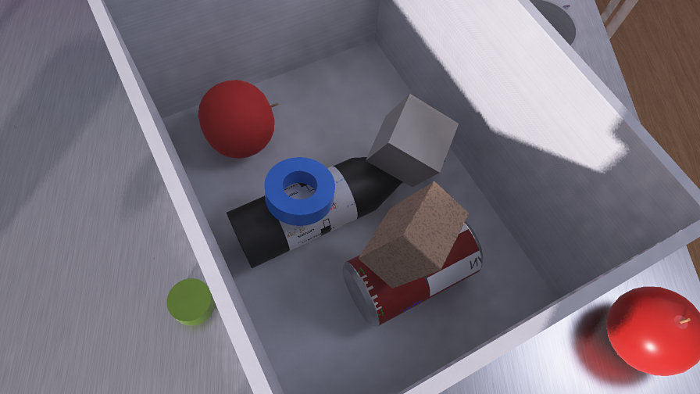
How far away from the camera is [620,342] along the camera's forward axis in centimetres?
45.2

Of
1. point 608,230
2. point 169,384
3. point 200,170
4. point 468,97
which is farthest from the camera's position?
point 200,170

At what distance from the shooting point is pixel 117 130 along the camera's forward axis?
564 mm

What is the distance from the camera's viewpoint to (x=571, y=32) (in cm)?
56.2

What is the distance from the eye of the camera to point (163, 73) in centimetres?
51.6

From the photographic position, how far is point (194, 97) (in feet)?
1.87

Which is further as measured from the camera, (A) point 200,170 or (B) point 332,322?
(A) point 200,170

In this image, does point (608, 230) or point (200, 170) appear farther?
point (200, 170)

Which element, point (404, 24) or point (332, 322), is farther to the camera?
point (404, 24)

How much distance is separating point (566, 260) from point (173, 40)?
0.43m

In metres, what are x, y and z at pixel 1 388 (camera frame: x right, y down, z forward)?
(-0.312, 0.171, 0.443)

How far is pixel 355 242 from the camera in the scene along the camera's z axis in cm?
52.0

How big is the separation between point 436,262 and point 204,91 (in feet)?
1.15

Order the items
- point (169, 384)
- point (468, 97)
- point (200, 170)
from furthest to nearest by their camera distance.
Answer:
1. point (200, 170)
2. point (468, 97)
3. point (169, 384)

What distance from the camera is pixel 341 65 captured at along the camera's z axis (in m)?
0.62

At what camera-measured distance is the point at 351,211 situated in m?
0.49

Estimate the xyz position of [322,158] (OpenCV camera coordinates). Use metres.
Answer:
(-0.031, -0.044, 0.561)

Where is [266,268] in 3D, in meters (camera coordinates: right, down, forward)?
(-0.085, 0.072, 0.502)

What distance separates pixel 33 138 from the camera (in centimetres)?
55.4

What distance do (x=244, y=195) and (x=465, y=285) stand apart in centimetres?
25.2

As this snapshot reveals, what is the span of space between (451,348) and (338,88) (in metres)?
0.33

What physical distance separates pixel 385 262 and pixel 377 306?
5.3cm

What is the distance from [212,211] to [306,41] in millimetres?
227
